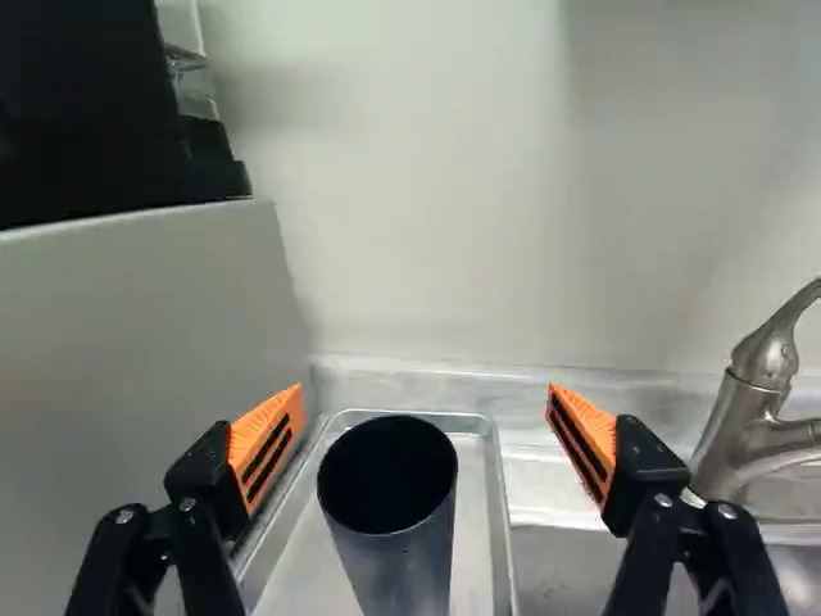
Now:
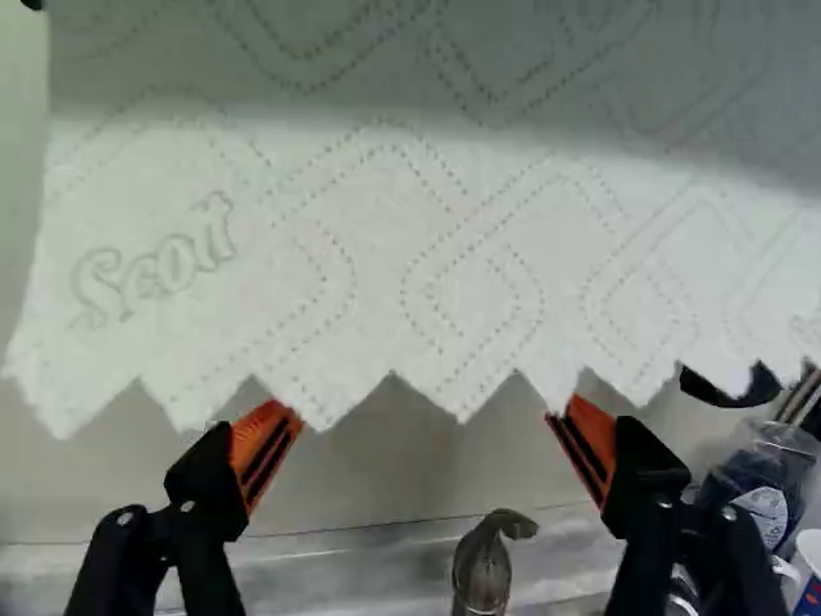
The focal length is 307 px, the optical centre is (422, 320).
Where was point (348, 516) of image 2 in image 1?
[583, 355]
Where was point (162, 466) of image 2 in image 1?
[453, 289]
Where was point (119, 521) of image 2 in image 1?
on the gripper
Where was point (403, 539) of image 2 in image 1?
[635, 380]
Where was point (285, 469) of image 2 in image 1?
[544, 300]
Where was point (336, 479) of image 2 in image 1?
[583, 315]
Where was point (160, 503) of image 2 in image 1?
[443, 323]
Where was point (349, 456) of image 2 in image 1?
[600, 293]
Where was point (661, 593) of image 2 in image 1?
on the gripper
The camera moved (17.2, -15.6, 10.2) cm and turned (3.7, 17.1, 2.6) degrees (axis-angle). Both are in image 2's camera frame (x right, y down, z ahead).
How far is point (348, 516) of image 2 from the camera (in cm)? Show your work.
Match in image 1: (583, 355)
Lens distortion: small
Without the rotation = (583, 355) rotated by (-3.7, -17.1, -2.6) degrees = (482, 366)
Shift in y = 366 - 516 = -150 px
Pixels from centre = 366 - 320 = 46 px
Depth = (focal length * move down - pixels from centre * move ahead) / shift = (307 * (-15.6) - 46 * 10.2) / (-150) = (-4789.2 - 469.2) / (-150) = -5258.4 / (-150) = 35.1 cm
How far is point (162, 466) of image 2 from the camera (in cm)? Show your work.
Match in image 1: (453, 289)
Lens distortion: small
Without the rotation = (453, 289) rotated by (-3.7, -17.1, -2.6) degrees = (360, 309)
Shift in x = 360 - 162 = 198 px
Pixels from centre = 360 - 422 = -62 px
Depth = (focal length * move right - pixels from centre * move ahead) / shift = (307 * 17.2 - (-62) * 10.2) / 198 = (5280.4 - (-632.4)) / 198 = 5912.8 / 198 = 29.9 cm
